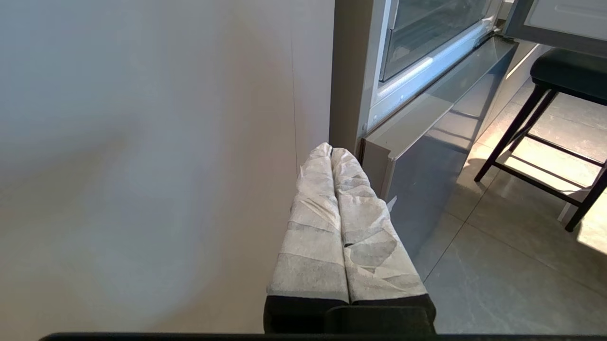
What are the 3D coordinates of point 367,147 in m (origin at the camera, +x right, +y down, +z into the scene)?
(0.098, -0.041, 0.459)

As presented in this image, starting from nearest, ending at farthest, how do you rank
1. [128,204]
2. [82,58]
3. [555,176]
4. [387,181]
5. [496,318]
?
[82,58]
[128,204]
[387,181]
[496,318]
[555,176]

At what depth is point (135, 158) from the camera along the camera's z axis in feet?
0.757

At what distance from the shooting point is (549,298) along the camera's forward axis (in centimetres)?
105.7

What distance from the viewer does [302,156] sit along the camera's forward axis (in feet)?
1.326

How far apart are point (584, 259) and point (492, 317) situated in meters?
0.477

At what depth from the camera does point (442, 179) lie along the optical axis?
31.22 inches

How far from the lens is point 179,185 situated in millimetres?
274

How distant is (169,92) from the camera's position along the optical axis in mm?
225

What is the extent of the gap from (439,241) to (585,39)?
0.809 meters

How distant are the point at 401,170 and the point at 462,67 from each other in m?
0.339

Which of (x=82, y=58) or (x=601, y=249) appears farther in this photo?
(x=601, y=249)

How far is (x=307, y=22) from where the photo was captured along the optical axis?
0.963 feet

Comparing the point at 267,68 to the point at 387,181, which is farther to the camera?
the point at 387,181

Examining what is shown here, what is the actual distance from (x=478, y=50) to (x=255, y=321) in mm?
749

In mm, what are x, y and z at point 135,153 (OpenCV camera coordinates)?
(-123, -16, 229)

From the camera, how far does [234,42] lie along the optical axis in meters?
0.246

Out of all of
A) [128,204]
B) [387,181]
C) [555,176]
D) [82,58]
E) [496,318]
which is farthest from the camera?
[555,176]

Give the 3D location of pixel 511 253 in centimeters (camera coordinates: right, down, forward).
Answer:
(81.2, 30.4, 117.8)

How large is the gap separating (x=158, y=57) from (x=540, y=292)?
136.5 cm

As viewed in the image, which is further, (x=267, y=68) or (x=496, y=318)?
(x=496, y=318)

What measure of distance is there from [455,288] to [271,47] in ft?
3.681

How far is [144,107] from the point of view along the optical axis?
21.7 cm
